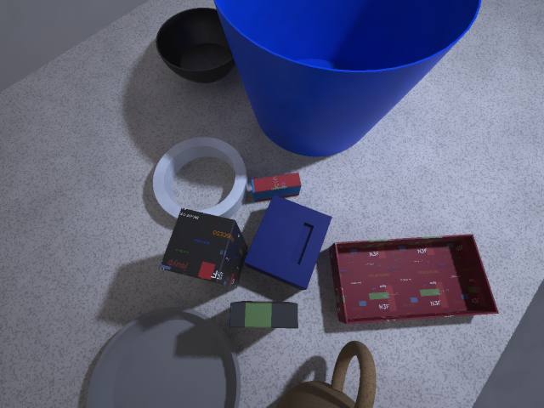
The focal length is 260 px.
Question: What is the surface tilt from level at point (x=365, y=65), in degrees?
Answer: 80

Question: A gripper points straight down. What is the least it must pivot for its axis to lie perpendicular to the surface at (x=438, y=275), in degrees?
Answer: 0

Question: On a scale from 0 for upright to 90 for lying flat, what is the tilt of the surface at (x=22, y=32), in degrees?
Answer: 0

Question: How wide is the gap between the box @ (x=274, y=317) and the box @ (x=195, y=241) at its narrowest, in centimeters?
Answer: 1.3

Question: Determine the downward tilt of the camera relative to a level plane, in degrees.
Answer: 70

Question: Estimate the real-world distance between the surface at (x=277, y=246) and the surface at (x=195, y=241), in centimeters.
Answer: 8.9

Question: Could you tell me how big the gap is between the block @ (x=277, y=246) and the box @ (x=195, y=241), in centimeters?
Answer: 0.4

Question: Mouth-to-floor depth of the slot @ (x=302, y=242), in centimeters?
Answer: 0.4

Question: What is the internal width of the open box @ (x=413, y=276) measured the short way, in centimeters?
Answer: 6.9

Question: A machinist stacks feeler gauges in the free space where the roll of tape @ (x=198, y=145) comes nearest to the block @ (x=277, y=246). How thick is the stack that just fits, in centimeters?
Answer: 3.3

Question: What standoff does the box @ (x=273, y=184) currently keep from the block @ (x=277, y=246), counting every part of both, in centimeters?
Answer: 0.8

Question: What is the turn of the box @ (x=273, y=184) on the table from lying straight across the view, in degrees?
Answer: 9

